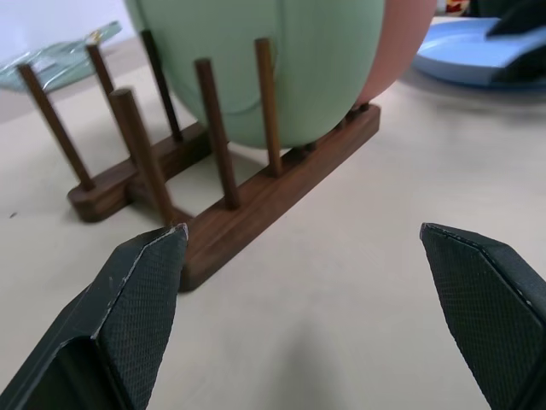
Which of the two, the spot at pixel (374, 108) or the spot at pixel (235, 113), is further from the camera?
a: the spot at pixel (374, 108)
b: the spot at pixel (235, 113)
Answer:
a
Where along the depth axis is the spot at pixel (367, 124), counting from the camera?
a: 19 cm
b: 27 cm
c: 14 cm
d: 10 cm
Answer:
b
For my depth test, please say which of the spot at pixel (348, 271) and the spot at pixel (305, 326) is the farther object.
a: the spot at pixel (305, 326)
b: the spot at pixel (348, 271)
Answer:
b
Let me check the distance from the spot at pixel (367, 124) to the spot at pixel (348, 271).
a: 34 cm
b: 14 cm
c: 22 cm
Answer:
b
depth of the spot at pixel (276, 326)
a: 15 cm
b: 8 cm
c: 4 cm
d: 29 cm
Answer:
a
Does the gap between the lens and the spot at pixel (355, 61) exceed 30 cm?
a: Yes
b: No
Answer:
b
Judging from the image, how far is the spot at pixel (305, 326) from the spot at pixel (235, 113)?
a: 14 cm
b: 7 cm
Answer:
a
